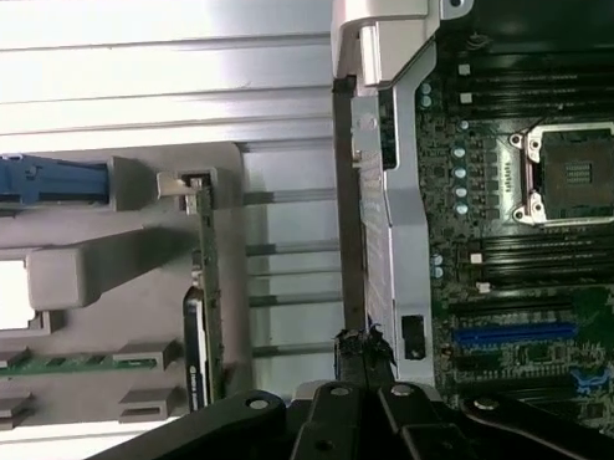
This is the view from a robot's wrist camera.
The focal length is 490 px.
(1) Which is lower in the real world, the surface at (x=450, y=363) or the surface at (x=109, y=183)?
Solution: Of the surface at (x=450, y=363) and the surface at (x=109, y=183), the surface at (x=450, y=363) is lower.
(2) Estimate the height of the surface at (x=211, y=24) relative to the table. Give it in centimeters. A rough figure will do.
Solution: The surface at (x=211, y=24) is 0 centimeters above the table.
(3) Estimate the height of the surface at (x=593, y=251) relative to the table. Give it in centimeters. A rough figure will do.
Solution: Measured up from the table, the surface at (x=593, y=251) is at 2 centimeters.
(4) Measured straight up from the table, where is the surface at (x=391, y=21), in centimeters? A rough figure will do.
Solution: Relative to the table, the height of the surface at (x=391, y=21) is 16 centimeters.
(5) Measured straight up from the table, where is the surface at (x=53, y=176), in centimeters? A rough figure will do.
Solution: Relative to the table, the height of the surface at (x=53, y=176) is 11 centimeters.
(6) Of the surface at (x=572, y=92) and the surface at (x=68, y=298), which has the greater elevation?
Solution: Of the surface at (x=572, y=92) and the surface at (x=68, y=298), the surface at (x=68, y=298) is higher.
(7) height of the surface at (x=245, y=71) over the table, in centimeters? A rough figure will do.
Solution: The surface at (x=245, y=71) is 0 centimeters above the table.
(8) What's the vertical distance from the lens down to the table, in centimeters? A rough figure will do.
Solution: The lens's height over the table is 38 centimeters.
